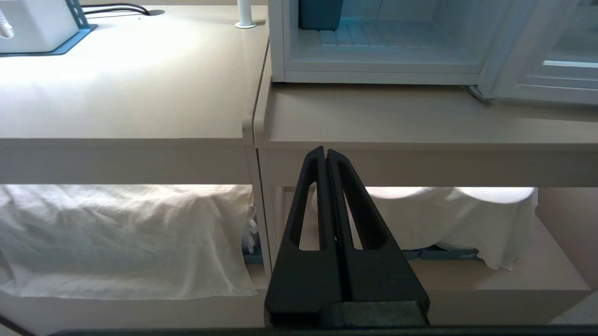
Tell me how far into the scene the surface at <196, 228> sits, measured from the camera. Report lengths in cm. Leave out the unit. 74.1
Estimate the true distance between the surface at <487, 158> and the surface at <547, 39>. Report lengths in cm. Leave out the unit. 18.0
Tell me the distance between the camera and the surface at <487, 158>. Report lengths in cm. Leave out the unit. 45.7
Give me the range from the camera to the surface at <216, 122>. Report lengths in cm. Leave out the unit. 46.3
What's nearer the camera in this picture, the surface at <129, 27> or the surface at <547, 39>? surface at <547, 39>
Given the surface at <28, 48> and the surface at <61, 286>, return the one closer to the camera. surface at <28, 48>
